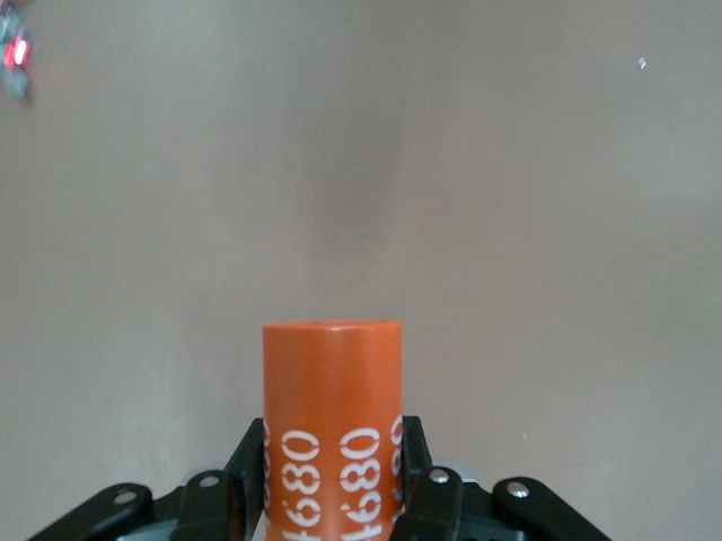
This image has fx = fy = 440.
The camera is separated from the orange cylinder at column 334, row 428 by 118 millimetres.
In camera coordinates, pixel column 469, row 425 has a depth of 338 millimetres.
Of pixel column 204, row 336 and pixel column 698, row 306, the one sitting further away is pixel column 698, row 306.
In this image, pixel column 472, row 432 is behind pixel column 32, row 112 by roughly 108 millimetres.
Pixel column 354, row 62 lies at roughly 273 millimetres from the camera.
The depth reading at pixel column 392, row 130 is 286 millimetres.
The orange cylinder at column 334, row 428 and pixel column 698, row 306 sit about 404 millimetres from each other.
